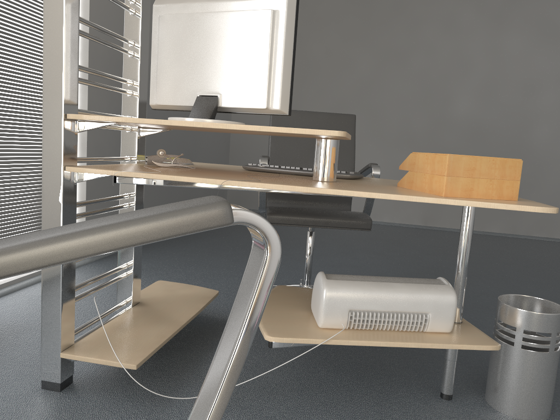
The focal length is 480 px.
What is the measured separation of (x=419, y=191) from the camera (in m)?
1.44

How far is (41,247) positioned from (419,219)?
5688 millimetres

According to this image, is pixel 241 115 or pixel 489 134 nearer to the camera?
pixel 489 134

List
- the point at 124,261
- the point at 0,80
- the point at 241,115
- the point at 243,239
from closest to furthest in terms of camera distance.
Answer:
the point at 124,261 < the point at 0,80 < the point at 243,239 < the point at 241,115

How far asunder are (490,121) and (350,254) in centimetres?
268

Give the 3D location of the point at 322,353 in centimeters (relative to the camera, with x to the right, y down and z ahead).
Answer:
(18, 59, 201)

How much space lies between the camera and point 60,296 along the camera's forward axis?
153 centimetres

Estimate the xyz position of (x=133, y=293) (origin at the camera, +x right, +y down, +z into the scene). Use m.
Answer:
(-0.61, 0.34, 2.00)

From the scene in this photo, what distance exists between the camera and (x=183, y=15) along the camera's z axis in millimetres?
1559

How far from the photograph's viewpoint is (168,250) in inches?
144

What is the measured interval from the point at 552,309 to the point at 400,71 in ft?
14.4

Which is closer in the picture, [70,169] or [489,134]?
[70,169]

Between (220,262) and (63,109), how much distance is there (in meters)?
2.08

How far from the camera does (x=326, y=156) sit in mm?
1582

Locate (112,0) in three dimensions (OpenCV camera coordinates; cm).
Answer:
(-59, -74, 170)

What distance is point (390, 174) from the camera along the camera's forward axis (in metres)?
5.74

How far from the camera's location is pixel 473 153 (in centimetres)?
554

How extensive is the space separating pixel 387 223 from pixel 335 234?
1.19m

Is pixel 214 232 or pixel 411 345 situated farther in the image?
pixel 214 232

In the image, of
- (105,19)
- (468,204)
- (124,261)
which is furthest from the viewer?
(105,19)

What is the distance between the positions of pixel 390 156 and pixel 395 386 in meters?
4.25

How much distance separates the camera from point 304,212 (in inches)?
88.2

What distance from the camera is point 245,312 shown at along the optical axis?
44cm
